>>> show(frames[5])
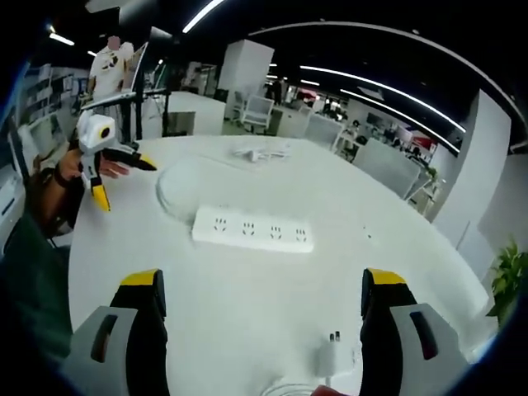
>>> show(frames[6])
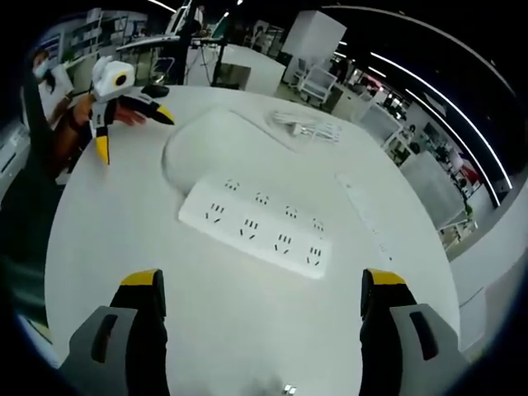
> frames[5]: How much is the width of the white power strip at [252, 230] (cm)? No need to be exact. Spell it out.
Six centimetres
